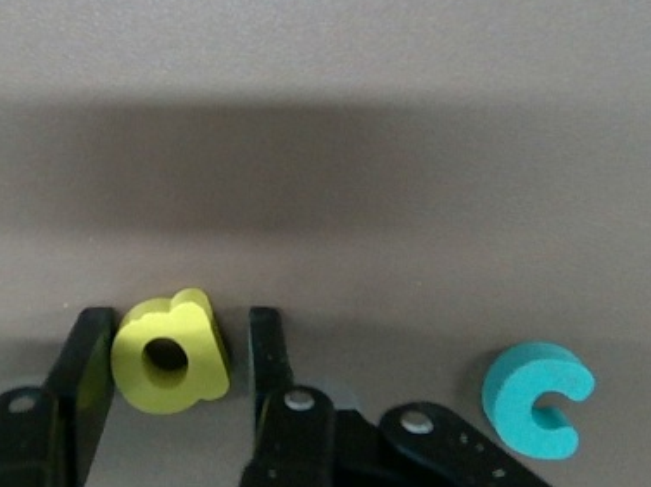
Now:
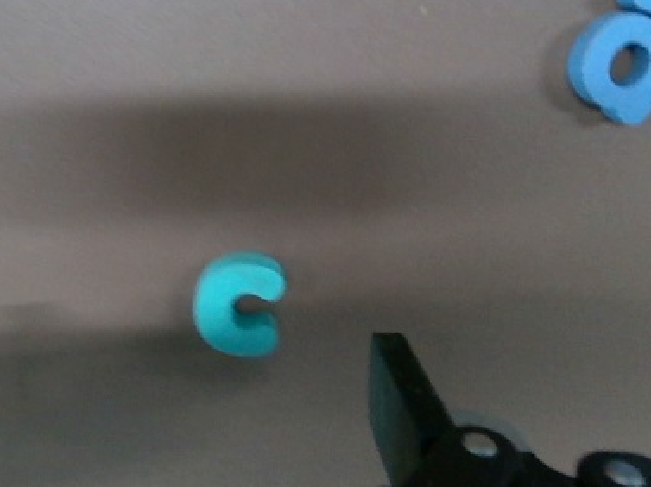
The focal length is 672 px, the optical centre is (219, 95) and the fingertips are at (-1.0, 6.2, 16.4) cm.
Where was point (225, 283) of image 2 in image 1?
[531, 378]
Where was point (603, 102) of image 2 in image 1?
out of view
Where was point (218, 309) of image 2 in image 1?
[518, 406]
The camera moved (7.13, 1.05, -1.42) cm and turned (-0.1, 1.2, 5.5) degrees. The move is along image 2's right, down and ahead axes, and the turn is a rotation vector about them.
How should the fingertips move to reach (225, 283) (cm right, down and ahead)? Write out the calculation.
Match in image 1: (531, 378)
Lens distortion: small
Without the rotation = (531, 378) rotated by (0.1, -1.2, -5.5) degrees = (539, 344)
Shift in x = 539 - 225 = 314 px
Pixels from centre = 539 - 219 = 320 px
Depth = (focal length * move right - pixels from centre * move ahead) / shift = (672 * 7.13 - 320 * (-1.42)) / 314 = (4791.36 - (-454.4)) / 314 = 5245.76 / 314 = 16.7 cm
Right of the camera = (x - centre x) * depth / focal length = (225 - 219) * 16.7 / 672 = 0.1 cm
Down from the camera = (y - centre y) * depth / focal length = (283 - 95) * 16.7 / 672 = 4.7 cm
From the fingertips = (right, down, depth) - fingertips = (0.1, 4.7, 16.7) - (-1.0, 6.2, 16.4) = (1.1, -1.5, 0.3) cm
Is that point where the fingertips would close? maybe
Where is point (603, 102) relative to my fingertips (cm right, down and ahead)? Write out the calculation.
Match in image 1: out of view, so can't triangulate
Estimated depth: about 16.1 cm
Right of the camera = (x - centre x) * depth / focal length = (603 - 219) * 16.1 / 672 = 9.2 cm
Down from the camera = (y - centre y) * depth / focal length = (102 - 95) * 16.1 / 672 = 0.2 cm
From the fingertips = (right, down, depth) - fingertips = (9.2, 0.2, 16.1) - (-1.0, 6.2, 16.4) = (10.2, -6.0, -0.3) cm
Is that point where the fingertips would close? no
